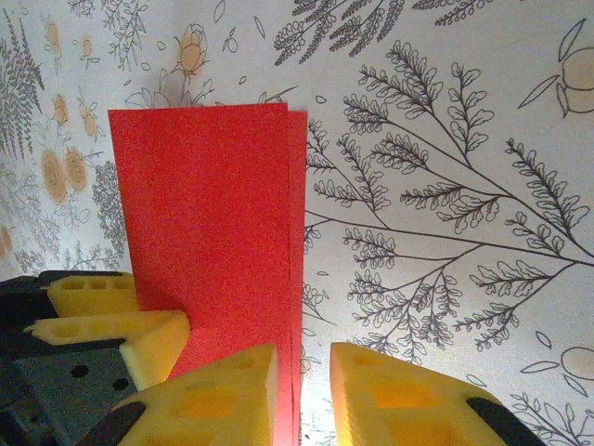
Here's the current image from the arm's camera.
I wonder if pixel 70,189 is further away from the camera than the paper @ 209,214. Yes
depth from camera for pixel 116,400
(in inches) I'd estimate 5.8 inches.
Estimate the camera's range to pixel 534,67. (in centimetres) 8.2 centimetres, roughly.
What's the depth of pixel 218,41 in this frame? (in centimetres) It's about 13.9 centimetres away.
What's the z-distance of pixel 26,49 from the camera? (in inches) Approximately 9.7 inches.
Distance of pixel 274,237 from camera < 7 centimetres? No
